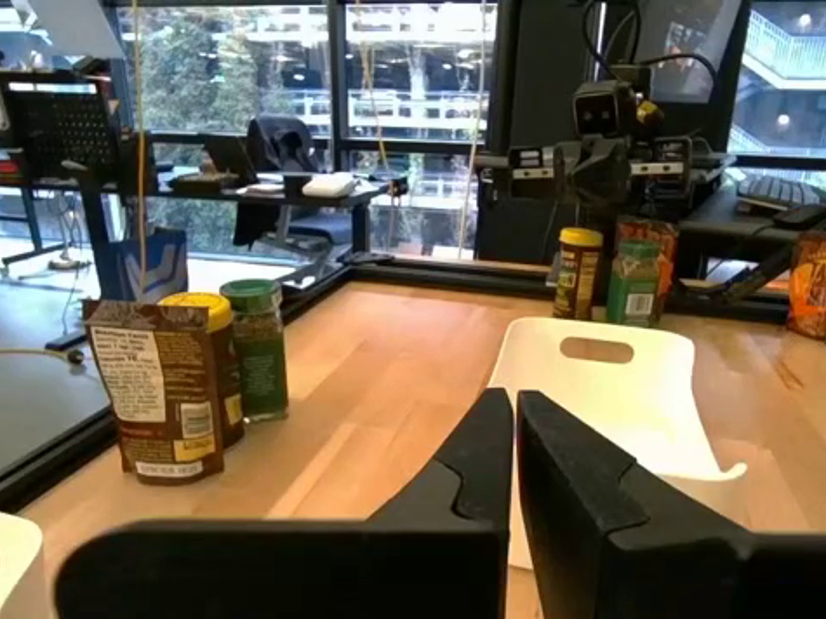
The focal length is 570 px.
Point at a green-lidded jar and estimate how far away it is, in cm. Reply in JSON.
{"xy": [254, 296], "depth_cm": 41.1}
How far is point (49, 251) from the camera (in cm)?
366.7
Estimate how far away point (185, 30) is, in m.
3.502
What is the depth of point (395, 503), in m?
0.065
